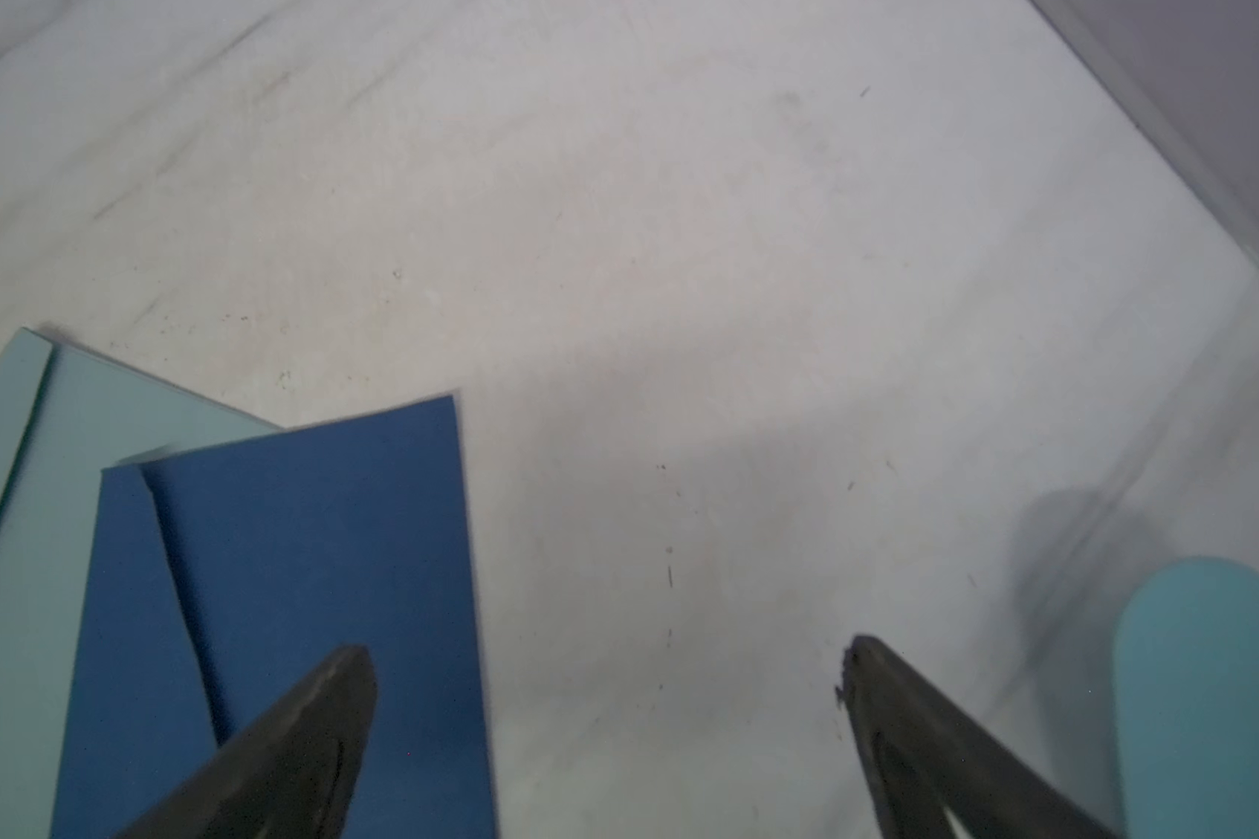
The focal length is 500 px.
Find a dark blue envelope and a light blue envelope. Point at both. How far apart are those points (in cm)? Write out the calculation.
Dark blue envelope: at (285, 546), depth: about 14.7 cm
Light blue envelope: at (62, 416), depth: about 16.6 cm
Gap across the image: about 9.3 cm
Depth gap = 16.6 - 14.7 = 1.9 cm
Total distance = sqrt(gap across the image^2 + depth gap^2) = sqrt(9.3^2 + 1.9^2) = 9.5 cm
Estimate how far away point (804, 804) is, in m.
0.12
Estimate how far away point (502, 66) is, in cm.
20.8
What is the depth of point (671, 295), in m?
0.17
